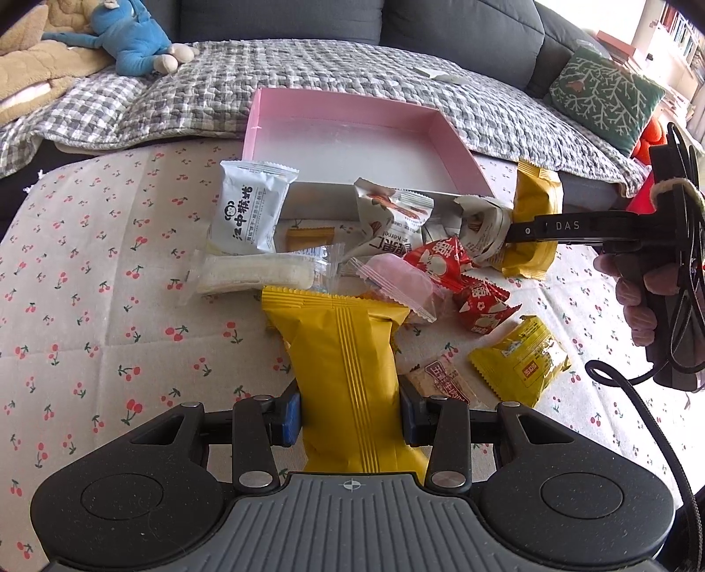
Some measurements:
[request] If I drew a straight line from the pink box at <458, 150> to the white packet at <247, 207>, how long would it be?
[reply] It comes to 27.1 centimeters.
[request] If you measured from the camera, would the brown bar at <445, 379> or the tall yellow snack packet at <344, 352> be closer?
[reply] The tall yellow snack packet.
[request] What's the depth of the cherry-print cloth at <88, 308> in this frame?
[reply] Maybe 19.9 centimeters.
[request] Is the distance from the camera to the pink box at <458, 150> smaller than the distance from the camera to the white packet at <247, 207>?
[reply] no
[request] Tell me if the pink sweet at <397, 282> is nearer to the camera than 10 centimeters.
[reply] no
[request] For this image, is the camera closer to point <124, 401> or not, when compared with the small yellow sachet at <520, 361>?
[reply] yes
